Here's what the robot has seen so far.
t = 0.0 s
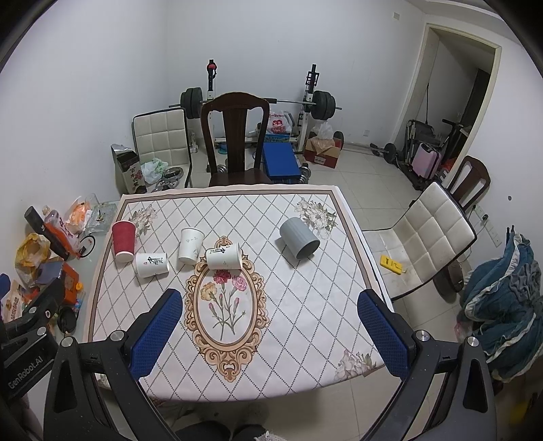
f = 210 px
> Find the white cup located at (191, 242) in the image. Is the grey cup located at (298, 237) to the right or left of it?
Right.
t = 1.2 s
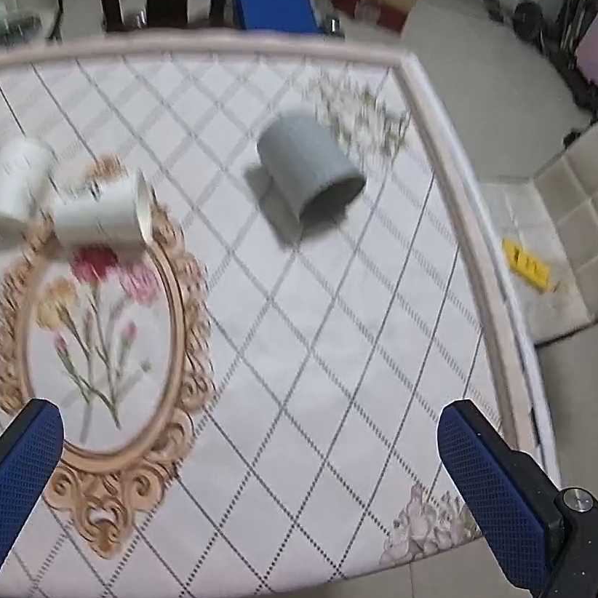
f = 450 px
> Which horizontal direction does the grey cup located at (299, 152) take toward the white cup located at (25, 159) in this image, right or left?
Left.
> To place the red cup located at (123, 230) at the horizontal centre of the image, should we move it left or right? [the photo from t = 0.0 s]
Right.
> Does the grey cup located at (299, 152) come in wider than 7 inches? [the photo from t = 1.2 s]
No.
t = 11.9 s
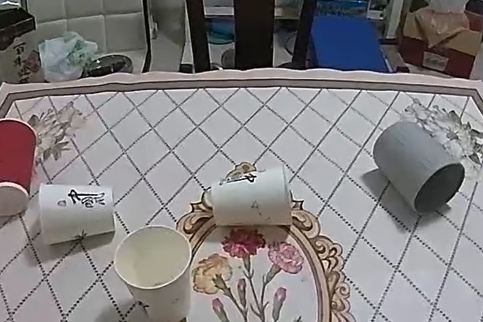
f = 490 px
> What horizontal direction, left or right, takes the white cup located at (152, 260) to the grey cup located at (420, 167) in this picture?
Right.
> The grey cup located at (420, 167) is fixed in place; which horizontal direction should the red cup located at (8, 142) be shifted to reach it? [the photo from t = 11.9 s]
Right.
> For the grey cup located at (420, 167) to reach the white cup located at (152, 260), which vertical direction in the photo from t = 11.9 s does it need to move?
Down.
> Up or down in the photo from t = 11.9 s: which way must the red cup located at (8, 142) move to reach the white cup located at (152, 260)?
Down.
